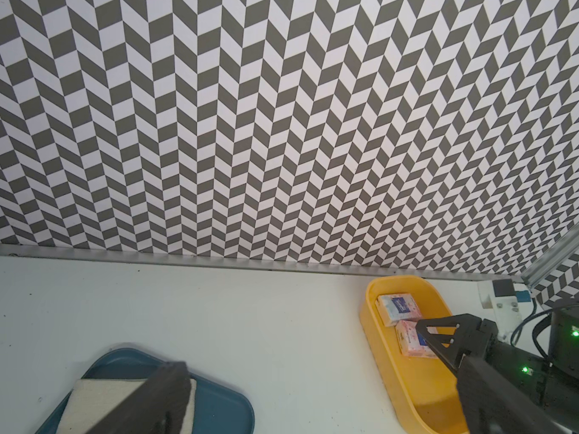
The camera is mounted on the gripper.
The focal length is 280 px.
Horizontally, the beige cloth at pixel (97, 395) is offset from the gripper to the left.
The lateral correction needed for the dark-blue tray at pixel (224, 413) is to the left.
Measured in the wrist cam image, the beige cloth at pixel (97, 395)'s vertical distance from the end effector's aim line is 26.8 cm down.
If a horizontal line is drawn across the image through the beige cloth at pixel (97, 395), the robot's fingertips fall above it.
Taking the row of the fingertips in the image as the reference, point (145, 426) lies below it.
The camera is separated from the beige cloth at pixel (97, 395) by 34.5 cm.
